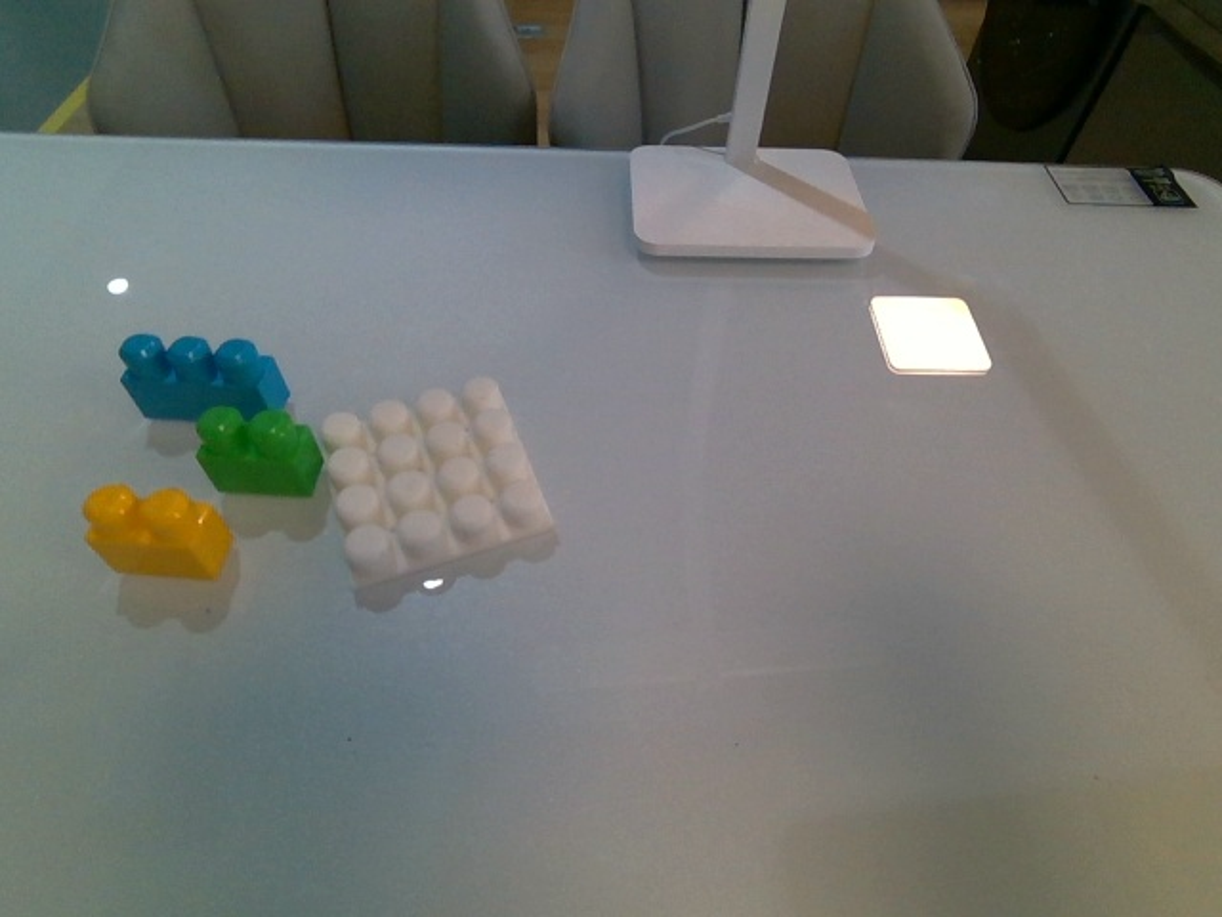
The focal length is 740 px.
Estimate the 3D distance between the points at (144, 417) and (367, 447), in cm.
17.4
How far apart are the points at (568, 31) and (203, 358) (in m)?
0.55
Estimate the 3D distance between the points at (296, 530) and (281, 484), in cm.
3.2
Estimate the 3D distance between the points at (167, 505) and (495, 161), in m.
0.57
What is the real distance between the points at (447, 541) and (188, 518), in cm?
14.8
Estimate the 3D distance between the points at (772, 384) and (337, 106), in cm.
66.4
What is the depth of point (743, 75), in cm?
68.2
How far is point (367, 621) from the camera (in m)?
0.45
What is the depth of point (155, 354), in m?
0.50
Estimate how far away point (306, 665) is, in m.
0.43
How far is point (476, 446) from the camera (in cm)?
50.9
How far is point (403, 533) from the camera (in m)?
0.46
